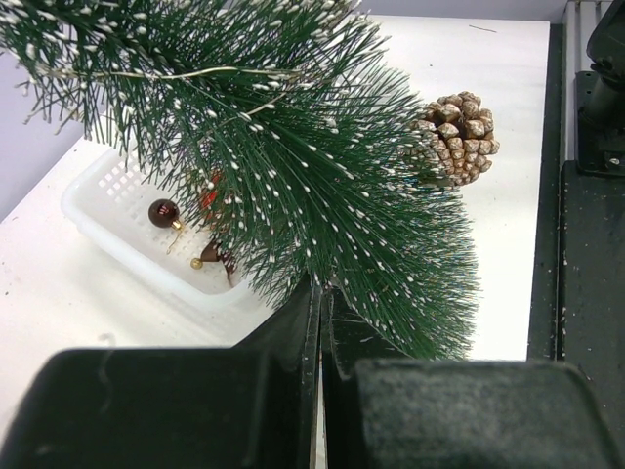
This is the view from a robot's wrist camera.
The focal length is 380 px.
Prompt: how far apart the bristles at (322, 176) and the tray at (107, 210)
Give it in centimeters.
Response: 40.7 cm

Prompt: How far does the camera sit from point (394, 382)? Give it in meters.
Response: 0.032 m

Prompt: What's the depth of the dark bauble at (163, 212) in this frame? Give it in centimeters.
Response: 47.1 cm

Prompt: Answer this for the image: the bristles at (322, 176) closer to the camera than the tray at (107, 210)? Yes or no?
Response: yes

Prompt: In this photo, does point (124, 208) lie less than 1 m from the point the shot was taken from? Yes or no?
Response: yes

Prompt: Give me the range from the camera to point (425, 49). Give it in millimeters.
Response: 645 mm

